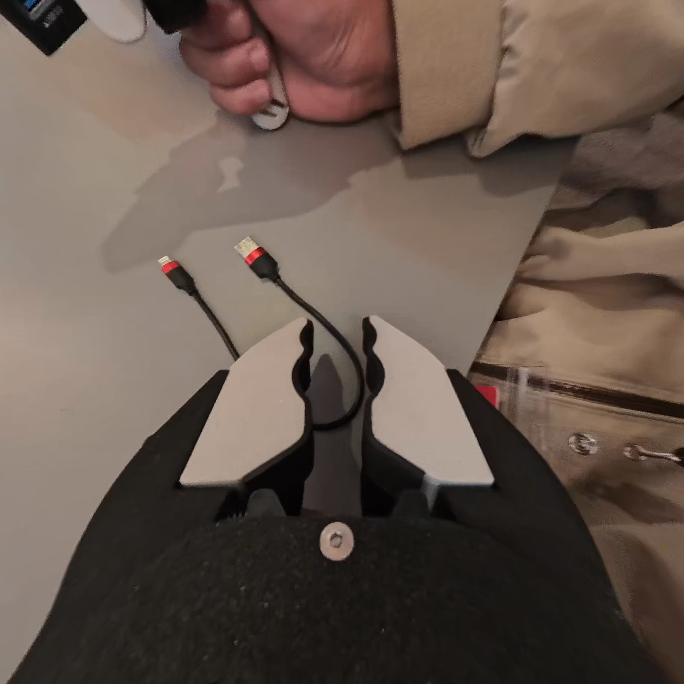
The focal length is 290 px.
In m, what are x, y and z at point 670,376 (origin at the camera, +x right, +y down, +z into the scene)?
(0.160, 0.017, 0.140)

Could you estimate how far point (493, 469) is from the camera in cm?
6.4

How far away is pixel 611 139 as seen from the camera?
199mm

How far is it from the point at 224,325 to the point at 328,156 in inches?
5.54

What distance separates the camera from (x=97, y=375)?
17.2 cm

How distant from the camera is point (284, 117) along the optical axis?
0.20 m

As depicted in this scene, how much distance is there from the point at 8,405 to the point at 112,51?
291mm

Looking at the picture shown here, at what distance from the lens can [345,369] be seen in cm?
16.7

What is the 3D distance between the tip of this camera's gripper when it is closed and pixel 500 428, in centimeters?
8.7

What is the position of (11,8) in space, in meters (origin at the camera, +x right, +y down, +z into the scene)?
(-0.143, -0.144, 0.124)

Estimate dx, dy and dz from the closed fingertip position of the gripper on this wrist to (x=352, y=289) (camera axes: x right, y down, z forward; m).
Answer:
(0.008, -0.023, 0.036)

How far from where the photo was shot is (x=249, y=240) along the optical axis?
187mm

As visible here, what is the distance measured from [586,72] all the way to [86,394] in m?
0.32

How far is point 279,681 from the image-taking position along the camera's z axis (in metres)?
0.04

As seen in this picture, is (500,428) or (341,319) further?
(341,319)

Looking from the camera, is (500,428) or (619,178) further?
(619,178)

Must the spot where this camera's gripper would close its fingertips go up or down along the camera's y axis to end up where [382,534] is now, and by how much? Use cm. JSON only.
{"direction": "down", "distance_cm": 4.3}

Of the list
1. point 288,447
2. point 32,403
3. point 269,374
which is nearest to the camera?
point 288,447

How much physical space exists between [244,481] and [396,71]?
9.14 inches

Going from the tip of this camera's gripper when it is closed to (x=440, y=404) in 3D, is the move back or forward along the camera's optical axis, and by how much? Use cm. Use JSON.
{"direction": "back", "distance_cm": 6.2}

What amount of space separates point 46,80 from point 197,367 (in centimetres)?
28.7

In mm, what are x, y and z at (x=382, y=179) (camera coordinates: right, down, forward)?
(28, -113, 199)

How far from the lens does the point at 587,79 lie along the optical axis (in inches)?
5.86

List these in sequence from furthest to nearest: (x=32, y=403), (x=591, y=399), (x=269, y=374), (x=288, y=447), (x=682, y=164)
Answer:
(x=682, y=164) > (x=32, y=403) > (x=591, y=399) > (x=269, y=374) > (x=288, y=447)

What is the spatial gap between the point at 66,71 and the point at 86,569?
37.3cm

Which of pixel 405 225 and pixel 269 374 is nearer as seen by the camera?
pixel 269 374

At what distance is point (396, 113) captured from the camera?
20.8cm
